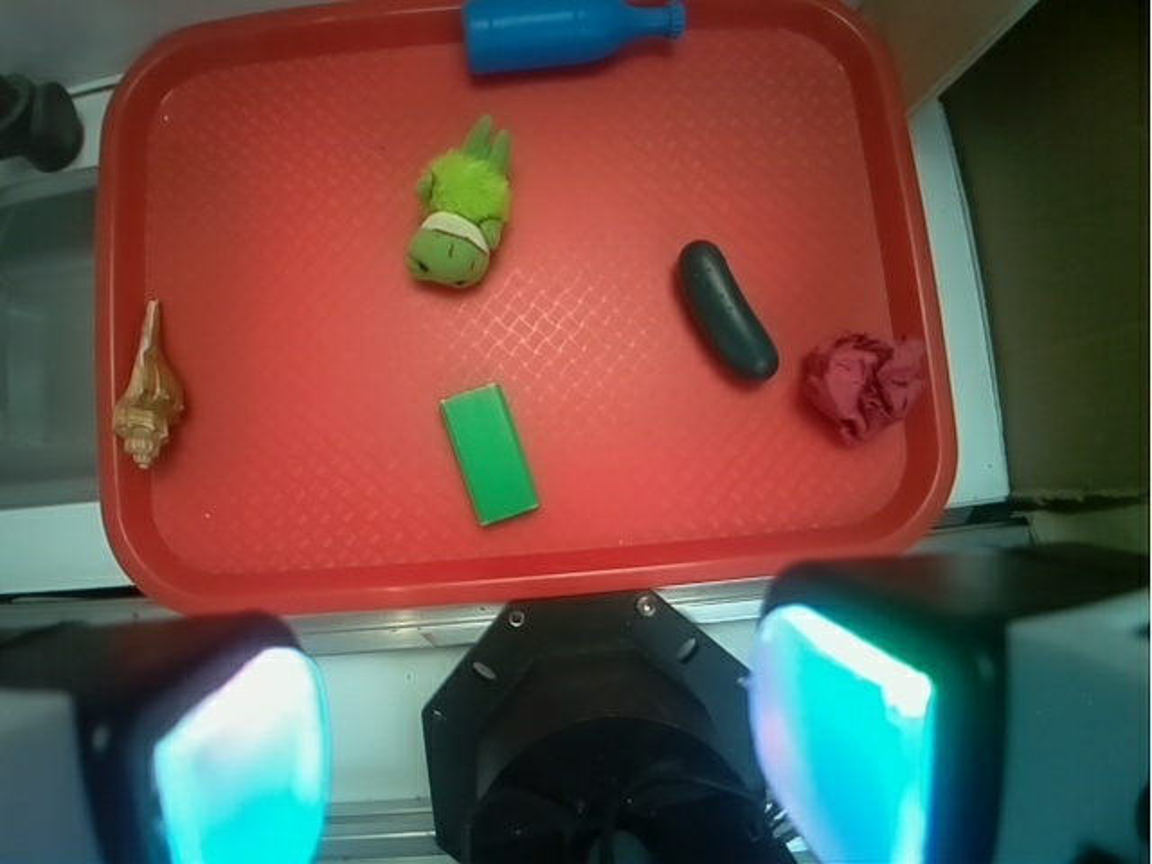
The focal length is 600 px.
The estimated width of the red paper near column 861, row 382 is 5.1 centimeters.
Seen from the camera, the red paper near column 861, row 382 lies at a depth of 27.0 centimeters.
